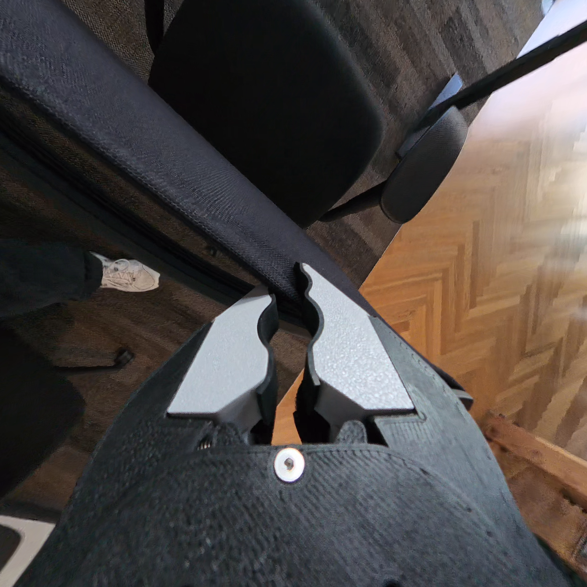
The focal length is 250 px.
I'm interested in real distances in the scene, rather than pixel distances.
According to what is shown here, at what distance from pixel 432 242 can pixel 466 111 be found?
2.443ft

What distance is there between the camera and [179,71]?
0.460 meters

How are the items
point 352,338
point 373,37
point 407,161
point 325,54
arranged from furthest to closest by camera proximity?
1. point 373,37
2. point 325,54
3. point 407,161
4. point 352,338

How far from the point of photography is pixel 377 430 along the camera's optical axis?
60mm

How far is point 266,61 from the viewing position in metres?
0.457

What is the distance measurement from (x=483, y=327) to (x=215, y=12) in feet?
7.107

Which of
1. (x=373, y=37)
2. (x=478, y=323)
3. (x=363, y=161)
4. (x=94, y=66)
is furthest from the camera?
(x=478, y=323)

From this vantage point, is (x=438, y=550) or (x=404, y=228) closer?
(x=438, y=550)

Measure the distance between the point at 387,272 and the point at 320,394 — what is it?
1404 mm

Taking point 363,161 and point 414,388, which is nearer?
point 414,388

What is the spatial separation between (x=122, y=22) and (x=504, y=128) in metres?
2.024

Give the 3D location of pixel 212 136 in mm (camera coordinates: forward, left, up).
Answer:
(505, 167, 322)

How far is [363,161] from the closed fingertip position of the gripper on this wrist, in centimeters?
55.4

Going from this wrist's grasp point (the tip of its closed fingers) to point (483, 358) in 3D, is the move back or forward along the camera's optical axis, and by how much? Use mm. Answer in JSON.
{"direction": "forward", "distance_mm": 1694}

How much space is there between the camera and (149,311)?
969 mm

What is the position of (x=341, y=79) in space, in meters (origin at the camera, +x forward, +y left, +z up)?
(0.501, -0.097, 0.436)

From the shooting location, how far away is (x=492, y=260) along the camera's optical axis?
1.705 m

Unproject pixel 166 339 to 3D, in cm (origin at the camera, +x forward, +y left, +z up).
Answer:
(100.9, 52.2, -18.7)

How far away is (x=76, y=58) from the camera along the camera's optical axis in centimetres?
10.4

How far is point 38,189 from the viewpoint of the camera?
0.329 ft

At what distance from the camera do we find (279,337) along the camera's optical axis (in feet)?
3.901

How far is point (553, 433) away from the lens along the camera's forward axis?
2529 millimetres

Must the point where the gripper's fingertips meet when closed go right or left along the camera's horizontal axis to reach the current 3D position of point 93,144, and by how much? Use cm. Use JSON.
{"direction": "left", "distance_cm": 7.2}

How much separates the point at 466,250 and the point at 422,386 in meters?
1.887

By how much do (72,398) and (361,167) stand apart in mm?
860

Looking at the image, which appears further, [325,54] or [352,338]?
[325,54]

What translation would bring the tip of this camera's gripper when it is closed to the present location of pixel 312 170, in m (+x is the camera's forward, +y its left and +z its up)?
(0.418, -0.045, 0.273)
